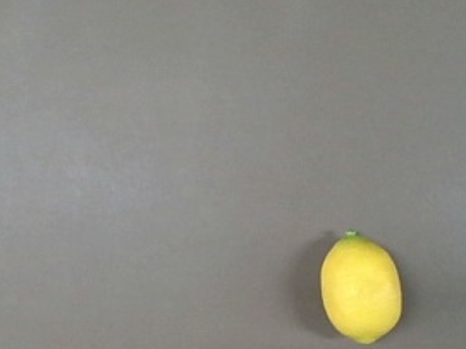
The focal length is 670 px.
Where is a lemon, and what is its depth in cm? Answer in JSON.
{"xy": [360, 287], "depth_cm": 52.9}
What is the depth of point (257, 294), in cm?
59.9
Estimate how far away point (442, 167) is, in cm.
57.5
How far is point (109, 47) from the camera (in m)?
0.61
